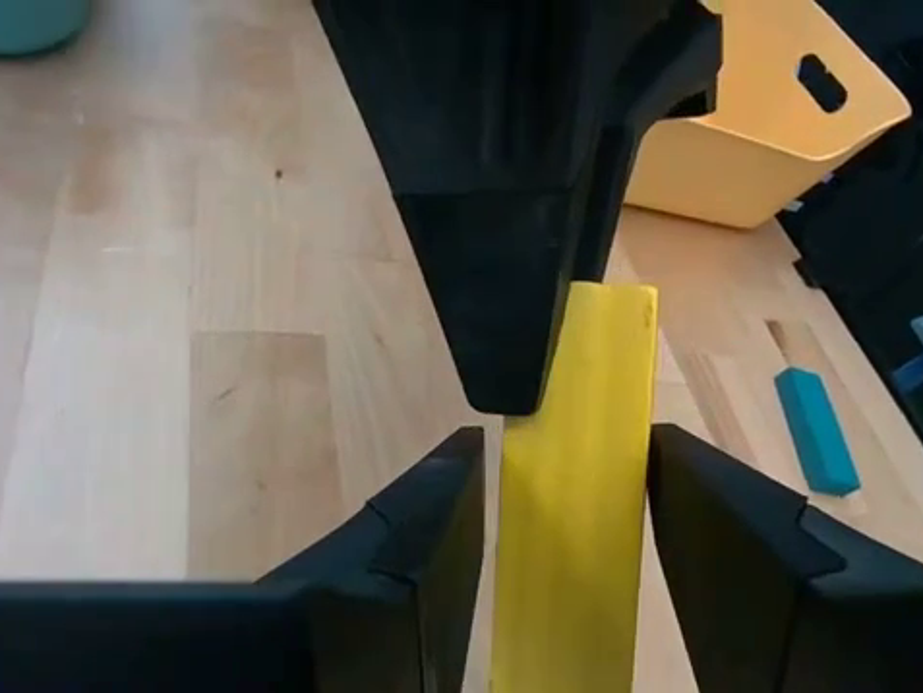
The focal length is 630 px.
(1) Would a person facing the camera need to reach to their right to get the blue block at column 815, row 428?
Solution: No
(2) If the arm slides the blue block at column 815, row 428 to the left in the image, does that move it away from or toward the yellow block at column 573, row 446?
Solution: Toward
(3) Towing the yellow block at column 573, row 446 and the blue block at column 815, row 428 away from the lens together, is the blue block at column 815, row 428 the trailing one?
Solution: No
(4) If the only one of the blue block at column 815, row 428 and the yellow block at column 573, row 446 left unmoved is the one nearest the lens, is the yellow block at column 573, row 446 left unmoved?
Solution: Yes
